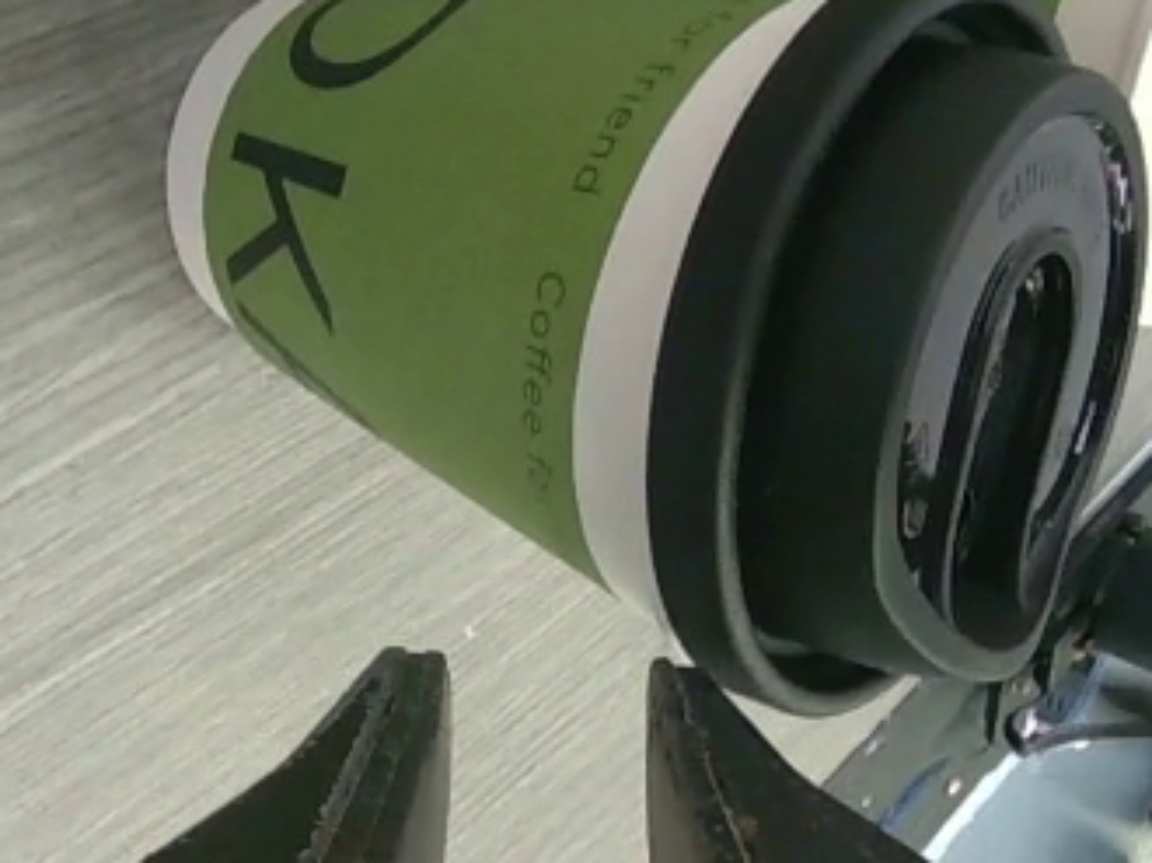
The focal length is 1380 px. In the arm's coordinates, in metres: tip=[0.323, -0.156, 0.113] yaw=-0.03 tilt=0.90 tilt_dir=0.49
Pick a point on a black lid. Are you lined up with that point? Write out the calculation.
Black lid: pixel (867, 246)
Spot straight below the gripper: (58, 421)
Error right in the image ~ 0.024 m
Error up in the image ~ 0.047 m
Image right, in the arm's axes = (cos(yaw), sin(yaw)) = (cos(-0.03), sin(-0.03)) = (1.000, -0.030)
Image up, in the arm's axes = (-sin(yaw), cos(yaw)) = (0.030, 1.000)
Move = error right * image right + error up * image up = 0.024 * (1.000, -0.030) + 0.047 * (0.030, 1.000) = (0.025, 0.046) m
Goal = tip + move = (0.323, -0.156) + (0.025, 0.046) = (0.348, -0.110) m
Distance to move = sqrt(0.025**2 + 0.046**2) = 0.052 m
Lined up (within 0.02 m)? 0.052 >= 0.02, so no
